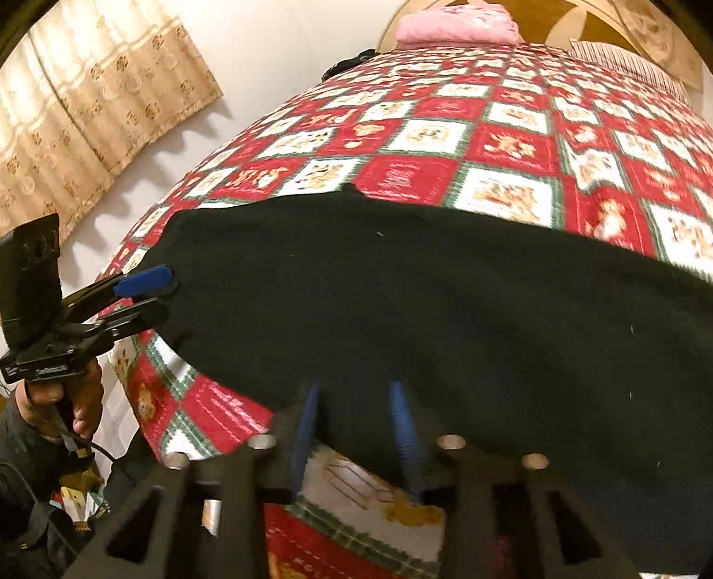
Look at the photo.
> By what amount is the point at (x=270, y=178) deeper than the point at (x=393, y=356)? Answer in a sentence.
In this image, the point at (x=270, y=178) is behind the point at (x=393, y=356) by roughly 201 mm.
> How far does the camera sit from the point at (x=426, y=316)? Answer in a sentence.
The point at (x=426, y=316) is at a depth of 133 mm.
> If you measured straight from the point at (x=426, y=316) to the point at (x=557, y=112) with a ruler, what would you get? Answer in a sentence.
Taking depth into account, the point at (x=426, y=316) and the point at (x=557, y=112) are 382 mm apart.
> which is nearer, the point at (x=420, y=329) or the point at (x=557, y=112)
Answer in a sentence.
Looking at the point at (x=420, y=329) and the point at (x=557, y=112), what sits nearer the lens is the point at (x=420, y=329).
